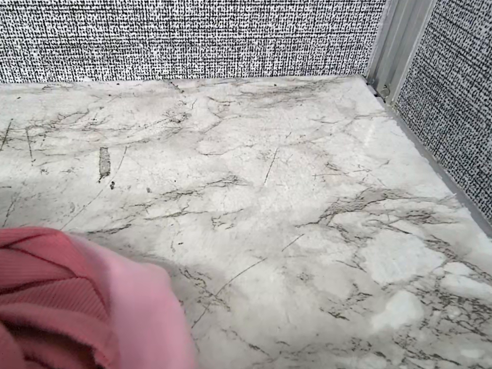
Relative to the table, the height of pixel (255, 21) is four centimetres.
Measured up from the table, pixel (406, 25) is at four centimetres.
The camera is eighteen centimetres above the table.
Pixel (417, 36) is four centimetres above the table.
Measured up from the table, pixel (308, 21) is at four centimetres.
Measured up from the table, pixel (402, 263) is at zero centimetres.
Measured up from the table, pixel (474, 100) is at two centimetres.
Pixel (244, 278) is zero centimetres above the table.
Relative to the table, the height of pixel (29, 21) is five centimetres.
